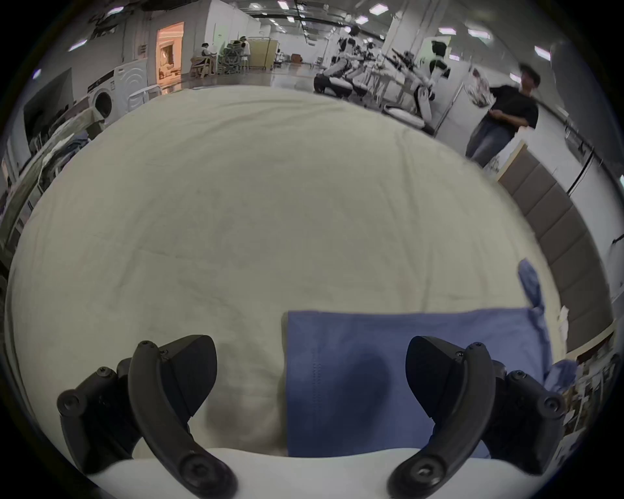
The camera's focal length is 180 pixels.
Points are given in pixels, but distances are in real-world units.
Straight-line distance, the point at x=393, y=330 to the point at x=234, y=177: 20cm.
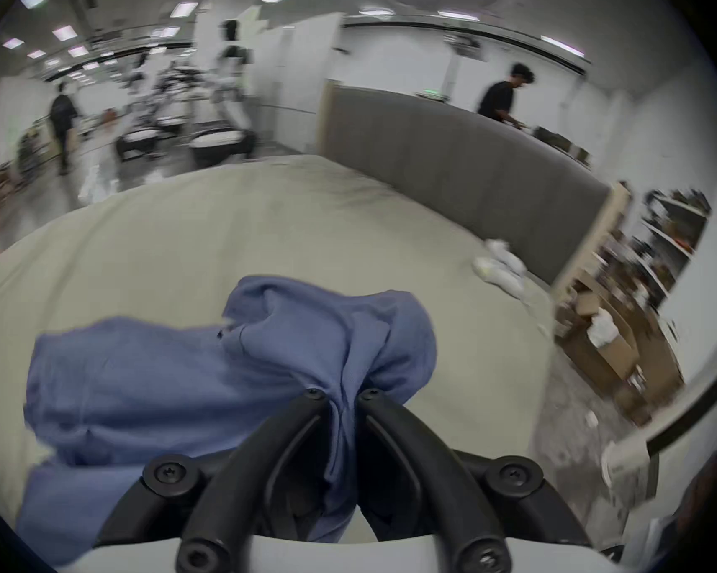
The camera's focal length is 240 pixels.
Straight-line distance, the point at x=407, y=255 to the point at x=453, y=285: 12cm.
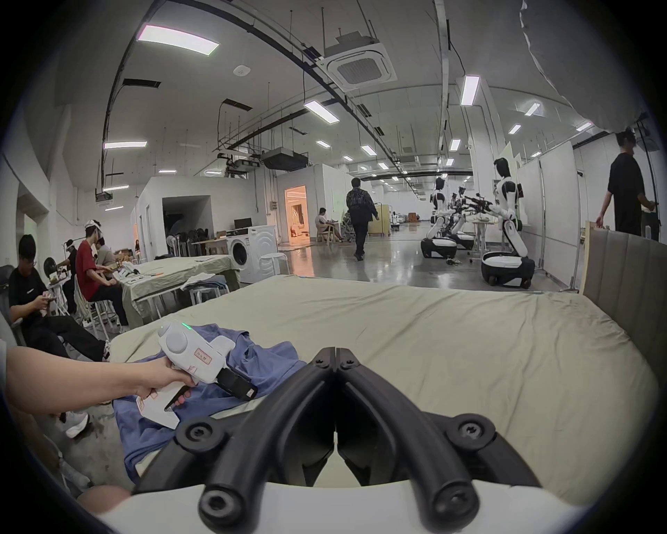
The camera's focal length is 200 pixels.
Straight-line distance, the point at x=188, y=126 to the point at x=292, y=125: 431cm.
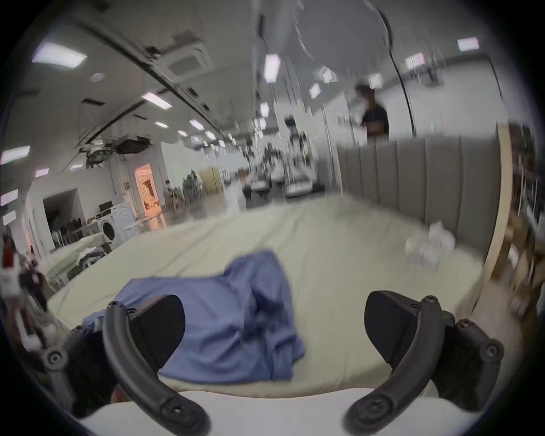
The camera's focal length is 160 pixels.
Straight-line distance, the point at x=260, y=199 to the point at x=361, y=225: 376cm.
